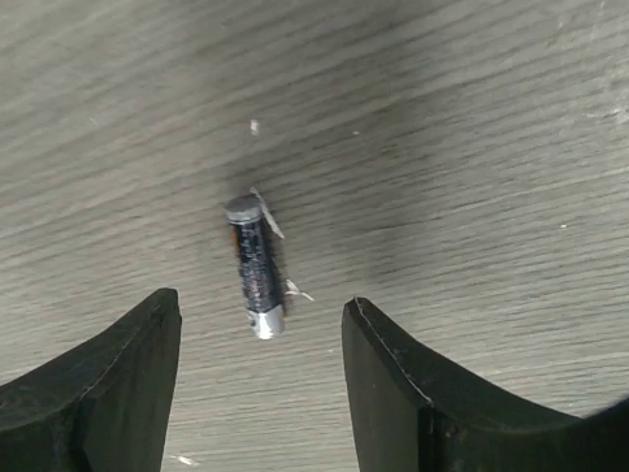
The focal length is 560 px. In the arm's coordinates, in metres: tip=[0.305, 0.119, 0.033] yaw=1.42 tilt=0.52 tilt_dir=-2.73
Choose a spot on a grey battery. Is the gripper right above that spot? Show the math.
Grey battery: at (261, 288)
Going straight down, the gripper lands at: (273, 281)
Offset right in the image ≈ -0.003 m
Offset up in the image ≈ -0.002 m
Image right, in the arm's axes = (cos(yaw), sin(yaw)) = (cos(1.42), sin(1.42)) = (0.150, 0.989)
Image up, in the arm's axes = (-sin(yaw), cos(yaw)) = (-0.989, 0.150)
Move = offset right × image right + offset up × image up = -0.003 × (0.150, 0.989) + (-0.002) × (-0.989, 0.150) = (0.002, -0.003) m
New position = tip + move = (0.305, 0.119) + (0.002, -0.003) = (0.307, 0.116) m
Distance to move = √(0.002² + (-0.003)²) = 0.004 m
Lined up (within 0.02 m)? 0.004 < 0.02, so yes
